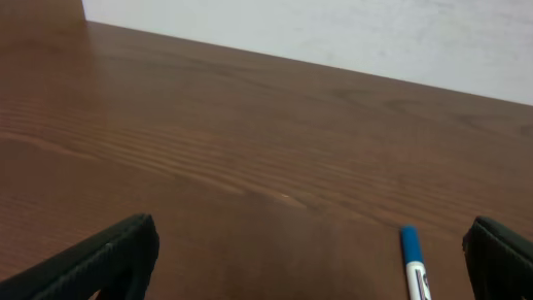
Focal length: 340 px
Am I, at my fingertips, closer than 54 cm to the blue cap? True or false?
Answer:
True.
Could you work out how far sideways the hand needs to shift to line up with the blue marker? Tell me briefly.
Answer:
Looks like 8.4 cm to the right.
How much more must the gripper move forward for its fingers to be level with the blue marker? Tell me briefly.
Answer:
Looks like 10.4 cm.
